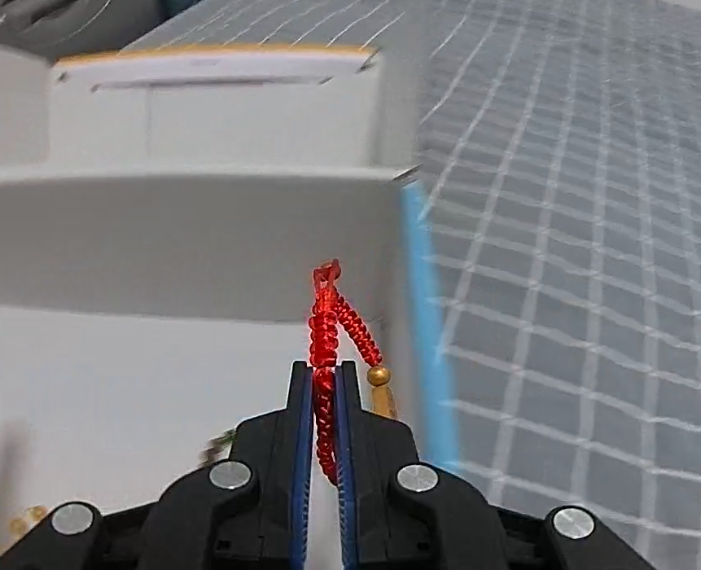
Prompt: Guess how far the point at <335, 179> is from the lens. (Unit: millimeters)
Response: ~240 mm

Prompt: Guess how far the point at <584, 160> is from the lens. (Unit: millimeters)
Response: ~484 mm

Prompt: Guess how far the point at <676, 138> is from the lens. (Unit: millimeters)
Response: ~534 mm

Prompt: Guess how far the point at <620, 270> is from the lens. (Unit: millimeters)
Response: ~367 mm

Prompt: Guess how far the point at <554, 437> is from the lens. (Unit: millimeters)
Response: ~273 mm

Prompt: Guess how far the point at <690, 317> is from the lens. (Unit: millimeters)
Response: ~334 mm

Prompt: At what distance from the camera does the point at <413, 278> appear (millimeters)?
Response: ~205 mm

